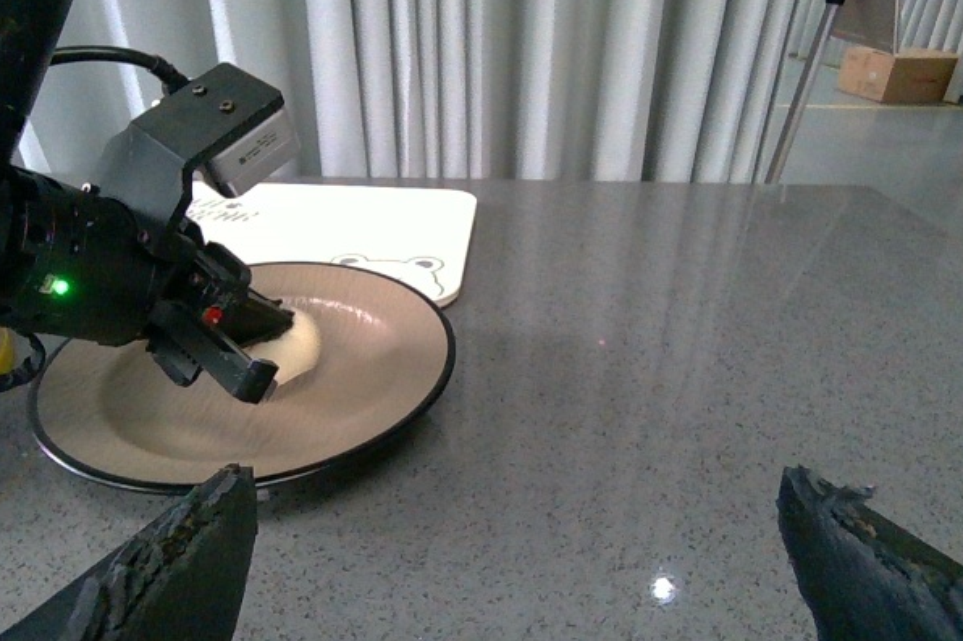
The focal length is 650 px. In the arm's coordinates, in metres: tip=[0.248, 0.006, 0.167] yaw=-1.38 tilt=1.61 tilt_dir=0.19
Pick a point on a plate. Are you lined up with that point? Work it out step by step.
Plate: pixel (354, 383)
Spot straight below the gripper: below the picture
Error right in the picture ≈ -0.069 m
Error up in the picture ≈ 0.243 m
Picture right, in the arm's axes = (cos(yaw), sin(yaw)) = (cos(-1.38), sin(-1.38)) = (0.190, -0.982)
Picture up, in the arm's axes = (-sin(yaw), cos(yaw)) = (0.982, 0.190)
Move = error right × picture right + error up × picture up = -0.069 × (0.190, -0.982) + 0.243 × (0.982, 0.190) = (0.226, 0.114) m
Target = tip + move = (0.248, 0.006) + (0.226, 0.114) = (0.474, 0.120) m
Distance to move = √(0.226² + 0.114²) = 0.253 m
Lined up (within 0.02 m)? 0.253 ≥ 0.02, so no
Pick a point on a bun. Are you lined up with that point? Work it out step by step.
Bun: pixel (302, 343)
Spot straight below the gripper: below the picture
Error right in the picture ≈ -0.092 m
Error up in the picture ≈ 0.230 m
Picture right, in the arm's axes = (cos(yaw), sin(yaw)) = (cos(-1.38), sin(-1.38)) = (0.190, -0.982)
Picture up, in the arm's axes = (-sin(yaw), cos(yaw)) = (0.982, 0.190)
Move = error right × picture right + error up × picture up = -0.092 × (0.190, -0.982) + 0.230 × (0.982, 0.190) = (0.208, 0.134) m
Target = tip + move = (0.248, 0.006) + (0.208, 0.134) = (0.456, 0.140) m
Distance to move = √(0.208² + 0.134²) = 0.247 m
Lined up (within 0.02 m)? 0.247 ≥ 0.02, so no
